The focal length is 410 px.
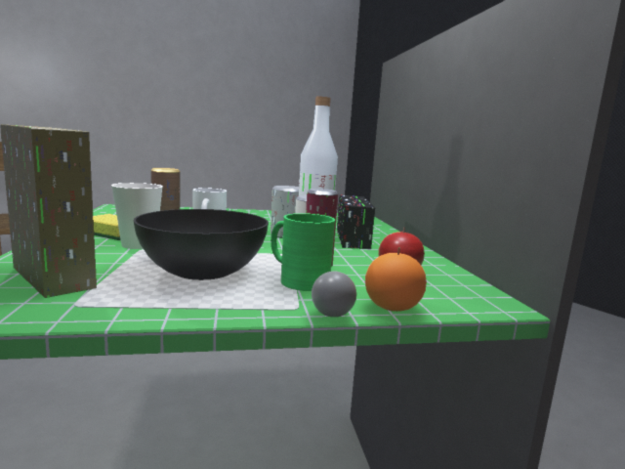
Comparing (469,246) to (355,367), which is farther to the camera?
(355,367)

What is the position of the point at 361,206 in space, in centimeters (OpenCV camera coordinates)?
(10.3, -5.7, 85.0)

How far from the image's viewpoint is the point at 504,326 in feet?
1.76

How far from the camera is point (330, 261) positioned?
61.3 cm

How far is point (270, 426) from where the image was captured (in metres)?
1.44

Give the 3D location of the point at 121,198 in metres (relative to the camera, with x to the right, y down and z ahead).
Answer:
(-0.329, -0.062, 0.737)

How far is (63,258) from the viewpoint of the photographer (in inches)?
20.83

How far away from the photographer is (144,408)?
4.948 feet

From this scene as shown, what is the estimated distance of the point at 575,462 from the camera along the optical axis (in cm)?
132.6

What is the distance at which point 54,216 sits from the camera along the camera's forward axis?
0.51m

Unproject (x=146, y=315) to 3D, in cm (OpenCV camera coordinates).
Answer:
(-19.2, 9.4, 49.5)

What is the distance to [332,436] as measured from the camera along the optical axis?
4.613 feet

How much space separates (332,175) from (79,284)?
484 mm

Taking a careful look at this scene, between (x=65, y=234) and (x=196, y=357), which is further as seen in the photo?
(x=196, y=357)

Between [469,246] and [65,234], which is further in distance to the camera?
[469,246]

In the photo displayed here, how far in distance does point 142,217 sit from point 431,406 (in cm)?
69.4

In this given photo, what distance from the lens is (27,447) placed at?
1.31 metres

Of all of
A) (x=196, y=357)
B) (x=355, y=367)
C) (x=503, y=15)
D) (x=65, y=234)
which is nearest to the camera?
(x=65, y=234)

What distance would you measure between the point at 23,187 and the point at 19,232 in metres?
0.08

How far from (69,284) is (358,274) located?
0.42m

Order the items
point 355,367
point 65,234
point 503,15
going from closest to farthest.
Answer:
point 65,234, point 503,15, point 355,367

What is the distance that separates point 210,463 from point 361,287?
96.3 centimetres

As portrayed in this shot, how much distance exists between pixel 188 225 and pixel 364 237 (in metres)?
0.35
